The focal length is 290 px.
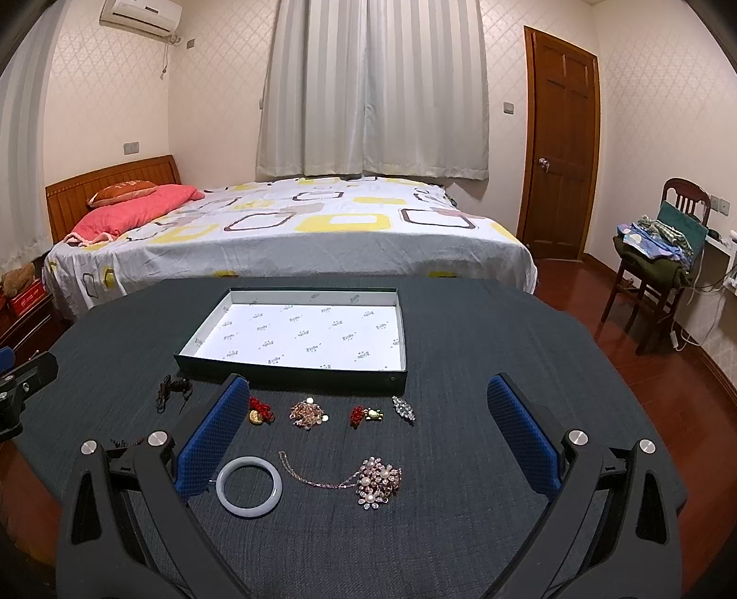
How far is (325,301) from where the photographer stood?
526 mm

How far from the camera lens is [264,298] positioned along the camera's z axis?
529 millimetres

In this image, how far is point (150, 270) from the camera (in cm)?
72.8

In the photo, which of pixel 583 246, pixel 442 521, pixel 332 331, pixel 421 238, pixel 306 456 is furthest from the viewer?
pixel 583 246

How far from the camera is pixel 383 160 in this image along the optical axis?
183.9 centimetres

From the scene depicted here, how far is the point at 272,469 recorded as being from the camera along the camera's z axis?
9.40 inches

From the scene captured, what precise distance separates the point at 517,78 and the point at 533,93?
16.6cm

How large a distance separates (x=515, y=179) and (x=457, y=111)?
0.708 m

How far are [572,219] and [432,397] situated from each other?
252.7cm

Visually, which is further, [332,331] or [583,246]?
[583,246]

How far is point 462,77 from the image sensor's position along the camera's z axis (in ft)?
4.931

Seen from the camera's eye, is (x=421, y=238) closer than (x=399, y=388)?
No

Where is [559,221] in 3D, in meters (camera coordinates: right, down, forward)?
(1.645, -0.668, 2.015)

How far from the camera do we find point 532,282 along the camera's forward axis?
0.713 m

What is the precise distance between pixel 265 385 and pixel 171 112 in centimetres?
261.9

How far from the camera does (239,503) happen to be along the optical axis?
20.6 centimetres

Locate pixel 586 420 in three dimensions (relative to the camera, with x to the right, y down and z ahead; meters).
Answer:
(0.285, 0.159, 0.272)

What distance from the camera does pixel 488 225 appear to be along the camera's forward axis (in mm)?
824

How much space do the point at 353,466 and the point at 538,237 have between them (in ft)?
8.023

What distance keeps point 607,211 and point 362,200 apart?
2235 mm

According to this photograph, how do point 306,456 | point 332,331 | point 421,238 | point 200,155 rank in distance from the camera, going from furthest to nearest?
1. point 200,155
2. point 421,238
3. point 332,331
4. point 306,456

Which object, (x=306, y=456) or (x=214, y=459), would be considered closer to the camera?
(x=214, y=459)

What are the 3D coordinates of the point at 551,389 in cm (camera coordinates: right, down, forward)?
(25.6, 12.7, 33.1)
